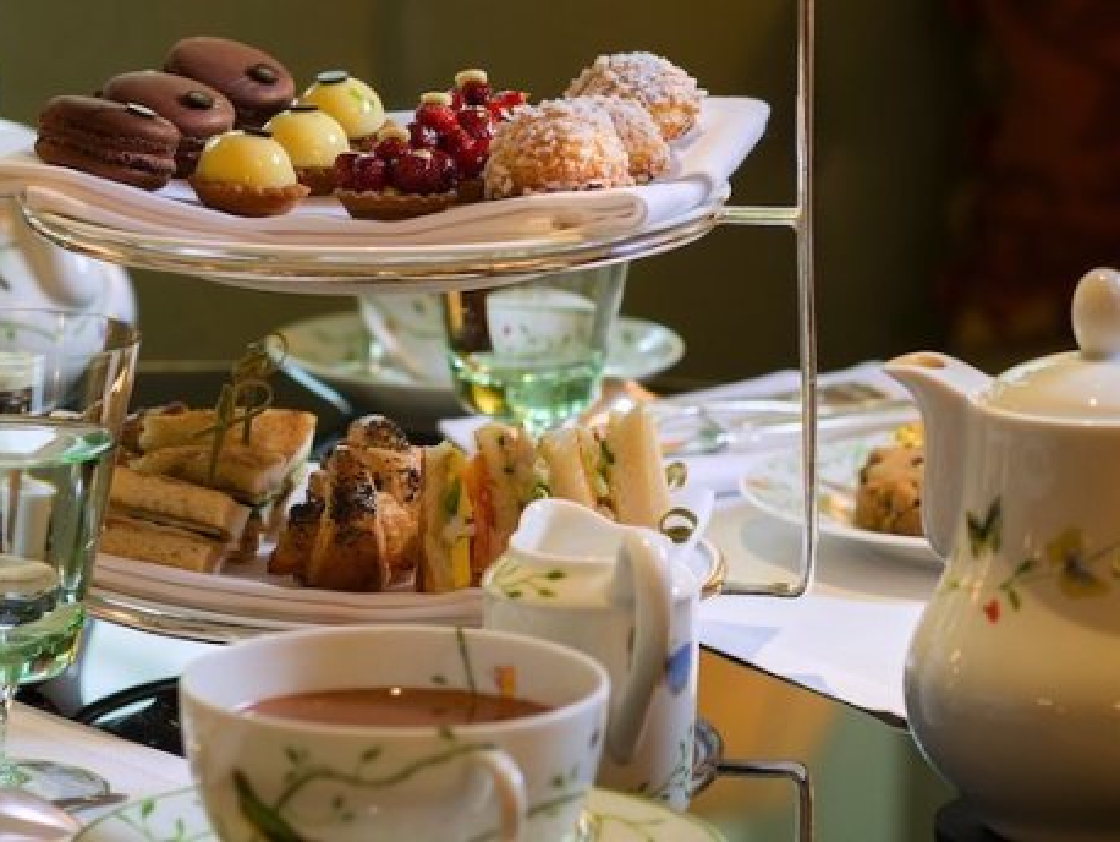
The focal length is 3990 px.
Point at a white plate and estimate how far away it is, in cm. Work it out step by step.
Position in the image: (284, 600)
Edges: (89, 600), (720, 586)
Size in pixels = √((720 - 89)² + (600 - 586)²) = 631 px
Real size ≈ 18.9 cm
Distance = focal length × real size / size in pixels = 3990 × 18.9 / 631 = 119.5 cm
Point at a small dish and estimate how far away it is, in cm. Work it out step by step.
Position in the image: (436, 397)
Edges: (289, 368), (681, 358)
Size in pixels = √((681 - 289)² + (368 - 358)²) = 392 px
Real size ≈ 16.8 cm
Distance = focal length × real size / size in pixels = 3990 × 16.8 / 392 = 171.0 cm
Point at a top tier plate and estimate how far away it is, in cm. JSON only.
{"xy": [387, 245], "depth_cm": 113.6}
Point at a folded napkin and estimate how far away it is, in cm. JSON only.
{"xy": [424, 231], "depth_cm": 115.2}
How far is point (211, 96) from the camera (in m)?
1.276
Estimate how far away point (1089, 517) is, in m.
1.071
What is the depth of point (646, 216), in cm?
114.1
